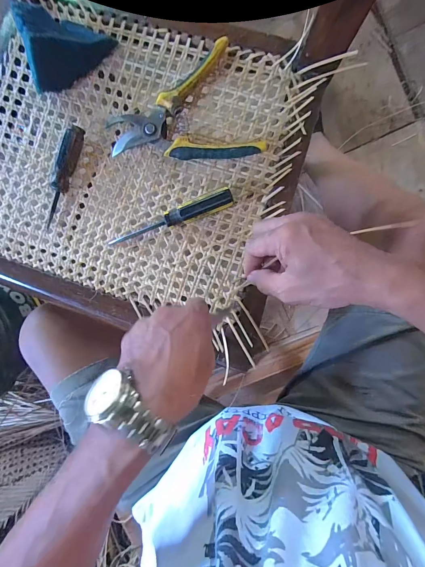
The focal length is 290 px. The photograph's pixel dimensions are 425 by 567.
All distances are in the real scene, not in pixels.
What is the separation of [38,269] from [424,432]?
54.6 cm

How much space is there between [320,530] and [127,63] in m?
0.52

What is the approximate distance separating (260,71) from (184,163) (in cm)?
14.3

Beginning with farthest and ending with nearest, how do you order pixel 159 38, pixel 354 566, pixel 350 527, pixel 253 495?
pixel 159 38, pixel 253 495, pixel 350 527, pixel 354 566

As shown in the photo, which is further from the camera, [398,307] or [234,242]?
[234,242]

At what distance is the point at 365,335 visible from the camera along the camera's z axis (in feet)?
1.33

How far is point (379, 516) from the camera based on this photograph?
23.8 centimetres

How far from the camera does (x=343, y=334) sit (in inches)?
16.92

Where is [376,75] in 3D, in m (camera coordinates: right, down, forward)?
(0.413, -0.522, 0.740)

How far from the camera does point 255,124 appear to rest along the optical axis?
14.23 inches

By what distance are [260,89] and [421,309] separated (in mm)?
308

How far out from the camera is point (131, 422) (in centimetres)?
21.1

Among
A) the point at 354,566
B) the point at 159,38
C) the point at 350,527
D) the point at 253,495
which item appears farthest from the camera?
the point at 159,38

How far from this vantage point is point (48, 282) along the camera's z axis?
15.34 inches

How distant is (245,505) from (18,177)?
455 millimetres

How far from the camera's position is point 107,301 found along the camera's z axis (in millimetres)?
385

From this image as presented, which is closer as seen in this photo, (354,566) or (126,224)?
(354,566)

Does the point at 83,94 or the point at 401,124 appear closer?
the point at 83,94

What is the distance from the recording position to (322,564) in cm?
19.8

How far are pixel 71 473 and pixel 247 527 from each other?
5.62 inches

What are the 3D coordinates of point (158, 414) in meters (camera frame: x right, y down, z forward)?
(-0.039, 0.097, 0.217)

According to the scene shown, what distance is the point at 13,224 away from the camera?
15.43 inches

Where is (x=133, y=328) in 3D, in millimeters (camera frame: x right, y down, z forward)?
(-73, 42, 273)
